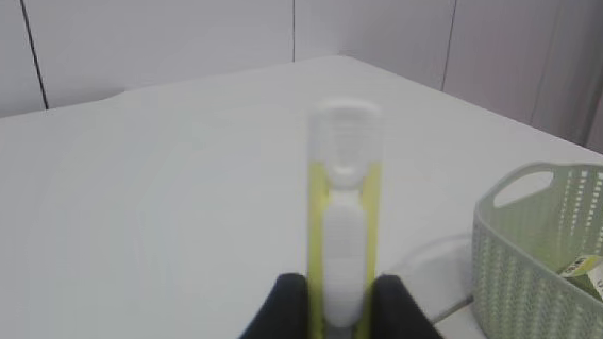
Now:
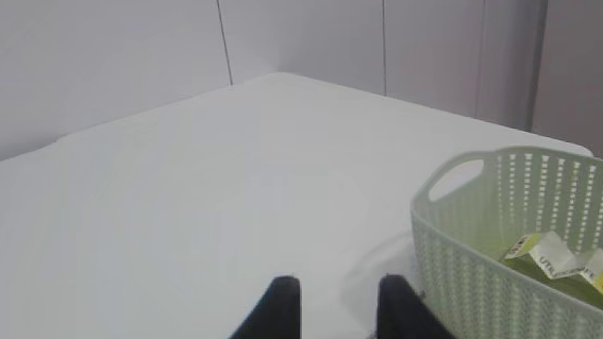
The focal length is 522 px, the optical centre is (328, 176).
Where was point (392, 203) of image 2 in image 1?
[446, 202]
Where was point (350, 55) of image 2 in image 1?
[413, 47]
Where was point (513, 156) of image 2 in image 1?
[584, 174]
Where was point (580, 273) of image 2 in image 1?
out of view
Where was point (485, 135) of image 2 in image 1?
[547, 147]
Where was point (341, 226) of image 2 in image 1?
[392, 218]
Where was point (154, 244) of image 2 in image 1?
[208, 208]
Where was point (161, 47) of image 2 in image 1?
[231, 15]
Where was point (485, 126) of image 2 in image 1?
[548, 138]
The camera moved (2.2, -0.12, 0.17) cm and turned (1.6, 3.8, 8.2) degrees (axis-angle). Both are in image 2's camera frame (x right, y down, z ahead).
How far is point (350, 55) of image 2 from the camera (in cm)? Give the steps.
Match in image 1: (413, 47)
Lens distortion: small
Without the rotation = (413, 47) rotated by (-1.6, -3.8, -8.2) degrees = (360, 55)
Parallax in x = 360 - 350 = 10 px
Pixels from centre = 360 - 328 = 32 px
Depth = (focal length × move right - pixels from centre × move ahead) / parallax = (522 × 2.2 - 32 × 0.17) / 10 = (1148.4 - 5.44) / 10 = 1142.96 / 10 = 114.3 cm
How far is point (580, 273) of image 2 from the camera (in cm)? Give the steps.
Match in image 1: out of view, so can't triangulate
Depth by eye ≈ 36.1 cm
